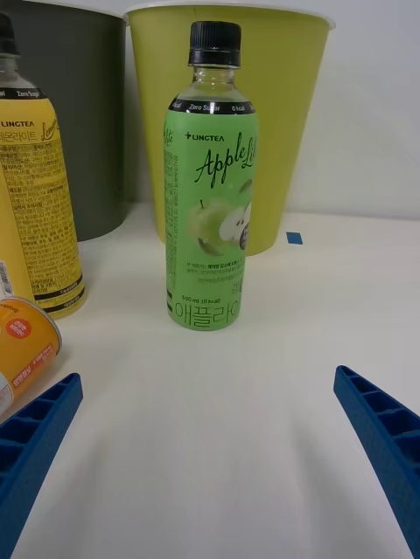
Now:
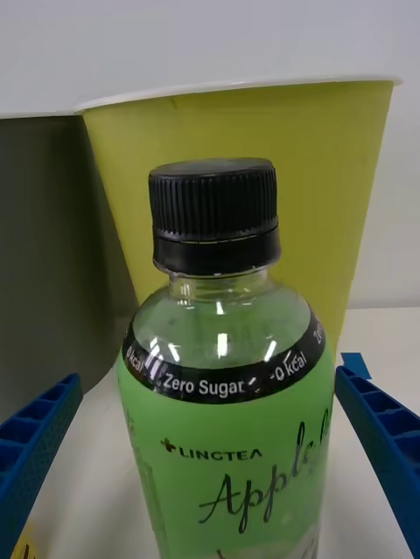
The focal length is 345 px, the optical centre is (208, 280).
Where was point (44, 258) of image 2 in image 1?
[90, 118]
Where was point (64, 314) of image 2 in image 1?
[96, 167]
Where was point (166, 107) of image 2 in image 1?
[189, 12]
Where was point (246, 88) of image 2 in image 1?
[235, 6]
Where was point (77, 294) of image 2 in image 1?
[105, 155]
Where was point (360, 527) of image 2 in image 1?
[274, 294]
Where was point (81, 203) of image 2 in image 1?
[116, 87]
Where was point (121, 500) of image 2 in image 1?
[130, 277]
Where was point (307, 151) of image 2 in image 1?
[266, 53]
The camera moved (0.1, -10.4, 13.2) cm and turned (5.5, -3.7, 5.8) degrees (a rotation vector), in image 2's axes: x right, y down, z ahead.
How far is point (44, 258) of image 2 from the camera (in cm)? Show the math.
In image 1: (90, 118)
Lens distortion: small
With the camera's turn undone = (90, 118) rotated by (-5.5, 3.7, -5.8) degrees = (105, 170)
Parallax in y = 170 - 258 = -88 px
Pixels from centre = 170 - 280 = -110 px
Depth = (focal length * move down - pixels from centre * move ahead) / parallax = (345 * (-10.4) - (-110) * 13.2) / (-88) = (-3588 - (-1452)) / (-88) = -2136 / (-88) = 24.3 cm
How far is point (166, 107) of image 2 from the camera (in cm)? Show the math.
In image 1: (189, 12)
Lens distortion: too large to triangulate
Depth ~ 15.0 cm
